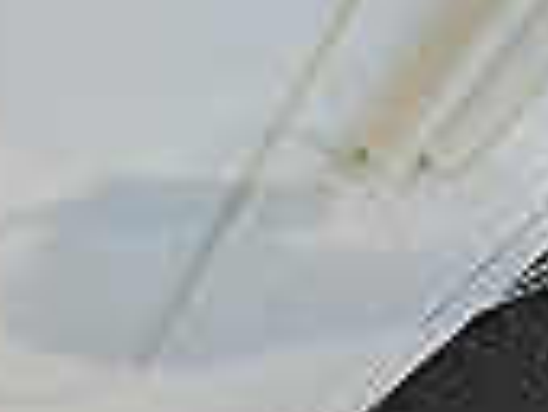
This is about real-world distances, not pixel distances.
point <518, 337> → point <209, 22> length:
6.2 feet
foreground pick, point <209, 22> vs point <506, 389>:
point <209, 22>
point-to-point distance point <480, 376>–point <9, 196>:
5.4 feet
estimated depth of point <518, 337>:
6.2 feet
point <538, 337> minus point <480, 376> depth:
0.9 feet
